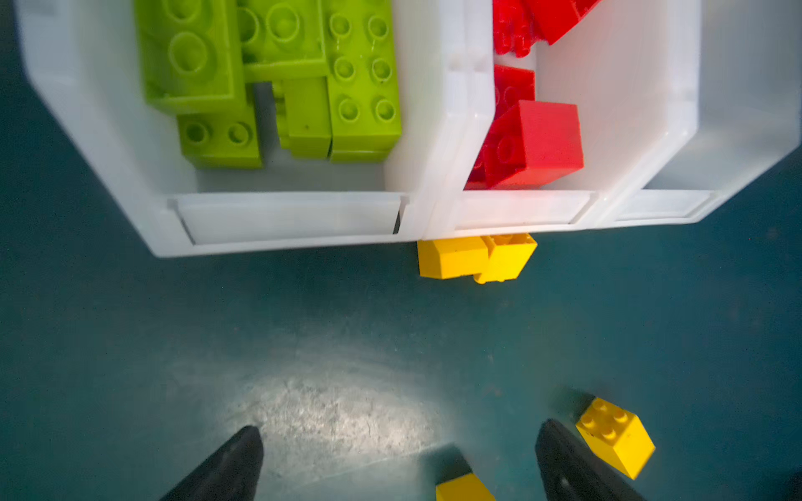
To increase the gap between the red bricks at pixel (534, 143) and the green bricks at pixel (278, 73) by moving only the red bricks at pixel (534, 143), do I sweep it right or left in the image? -> Right
If the green bricks at pixel (278, 73) were dragged vertically to the bottom of the photo, would the bottom-left quarter contain it? -> Yes
